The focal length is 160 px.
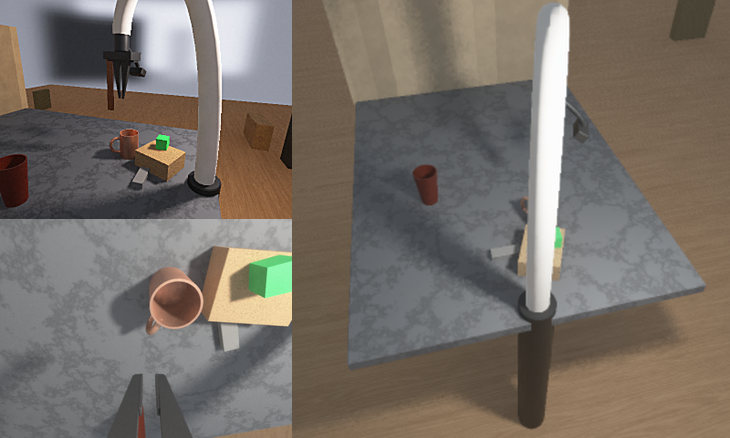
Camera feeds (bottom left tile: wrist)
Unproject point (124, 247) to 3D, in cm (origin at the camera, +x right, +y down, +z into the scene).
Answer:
(-3.3, -12.4, 24.6)

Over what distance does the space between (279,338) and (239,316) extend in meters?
0.160

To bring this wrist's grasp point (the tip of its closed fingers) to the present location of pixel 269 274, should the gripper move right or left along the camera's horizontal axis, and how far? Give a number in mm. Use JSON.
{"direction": "right", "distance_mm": 135}

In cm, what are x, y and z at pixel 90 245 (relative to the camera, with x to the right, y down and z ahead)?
(-8.5, -12.7, 24.5)

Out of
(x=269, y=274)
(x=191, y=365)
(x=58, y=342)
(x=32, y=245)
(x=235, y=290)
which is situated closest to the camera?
(x=269, y=274)

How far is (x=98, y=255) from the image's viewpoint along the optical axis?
252 mm

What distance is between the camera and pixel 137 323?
311mm

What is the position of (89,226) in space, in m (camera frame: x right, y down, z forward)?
(-0.082, -0.149, 0.233)

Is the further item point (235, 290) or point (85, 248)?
point (85, 248)

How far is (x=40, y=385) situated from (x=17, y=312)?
0.202 metres

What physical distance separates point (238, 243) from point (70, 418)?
1.892 ft

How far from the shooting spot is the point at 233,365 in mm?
362

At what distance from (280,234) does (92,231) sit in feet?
0.909

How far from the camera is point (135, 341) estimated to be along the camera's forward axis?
332 mm

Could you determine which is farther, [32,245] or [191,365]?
[191,365]

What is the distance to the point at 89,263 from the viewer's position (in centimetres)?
25.8

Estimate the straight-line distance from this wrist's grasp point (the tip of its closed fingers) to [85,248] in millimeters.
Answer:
233

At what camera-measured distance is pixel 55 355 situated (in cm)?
35.3

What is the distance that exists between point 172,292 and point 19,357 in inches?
14.12

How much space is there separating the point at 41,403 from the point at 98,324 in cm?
31.1

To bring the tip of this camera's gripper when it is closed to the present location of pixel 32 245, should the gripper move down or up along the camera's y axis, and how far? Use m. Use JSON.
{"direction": "up", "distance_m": 0.158}

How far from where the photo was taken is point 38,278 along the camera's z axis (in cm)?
27.0

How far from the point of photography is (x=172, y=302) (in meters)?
0.285

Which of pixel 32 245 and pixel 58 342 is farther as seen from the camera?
pixel 58 342

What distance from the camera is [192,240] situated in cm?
24.1

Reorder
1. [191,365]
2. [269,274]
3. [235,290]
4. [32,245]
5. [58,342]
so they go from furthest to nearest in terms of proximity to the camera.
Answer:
1. [191,365]
2. [58,342]
3. [32,245]
4. [235,290]
5. [269,274]

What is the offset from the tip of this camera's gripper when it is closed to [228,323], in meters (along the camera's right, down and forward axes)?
(0.147, -0.039, 0.188)
